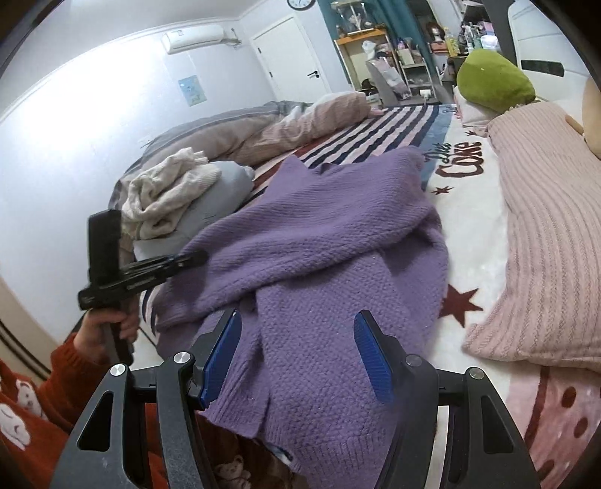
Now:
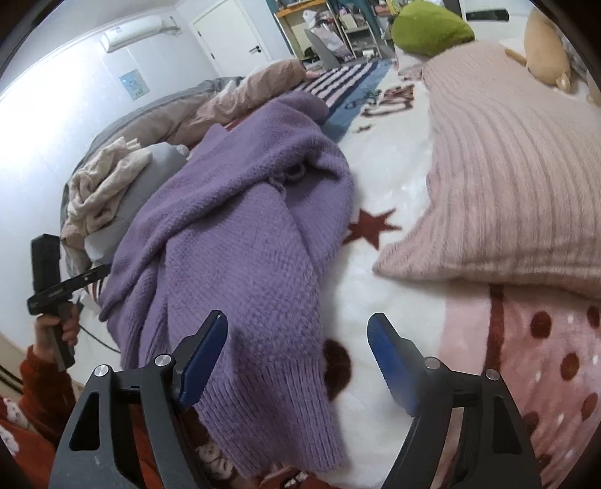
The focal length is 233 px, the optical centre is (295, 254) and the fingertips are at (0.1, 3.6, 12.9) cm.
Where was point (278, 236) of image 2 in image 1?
[391, 309]
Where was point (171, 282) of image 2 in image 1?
[270, 335]
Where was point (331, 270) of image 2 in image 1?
[426, 342]
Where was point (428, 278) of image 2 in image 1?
[504, 360]
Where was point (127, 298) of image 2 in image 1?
[197, 325]
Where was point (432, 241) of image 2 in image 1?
[510, 329]
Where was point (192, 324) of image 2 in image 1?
[299, 384]
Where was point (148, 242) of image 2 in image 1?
[234, 281]
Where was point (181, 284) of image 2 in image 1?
[281, 339]
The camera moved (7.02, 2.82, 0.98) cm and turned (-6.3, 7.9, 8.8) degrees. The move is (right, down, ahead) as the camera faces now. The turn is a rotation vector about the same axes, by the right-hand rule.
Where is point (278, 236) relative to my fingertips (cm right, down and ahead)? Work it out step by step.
Match in image 1: (391, 309)
Lens distortion: too large to triangulate
Depth ≈ 17.9 cm
Right of the camera = (x − centre x) × depth / focal length = (278 − 295) × 17.9 / 233 = -1.3 cm
Down from the camera = (y − centre y) × depth / focal length = (236 − 254) × 17.9 / 233 = -1.4 cm
Offset = (right, down, depth) − fingertips = (-1.3, -1.4, 17.9) − (0.1, 3.6, 12.9) = (-1.4, -5.0, 5.0) cm
Between the fingers? no
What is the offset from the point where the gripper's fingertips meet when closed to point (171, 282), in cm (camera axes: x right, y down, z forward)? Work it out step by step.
Match in image 1: (270, 335)
Lens distortion: too large to triangulate
Depth ≈ 18.6 cm
Right of the camera ≈ -11.0 cm
Down from the camera ≈ 2.5 cm
Offset = (right, down, depth) − fingertips = (-11.0, 2.5, 18.6) − (0.1, 3.6, 12.9) = (-11.1, -1.1, 5.7) cm
Between the fingers? no
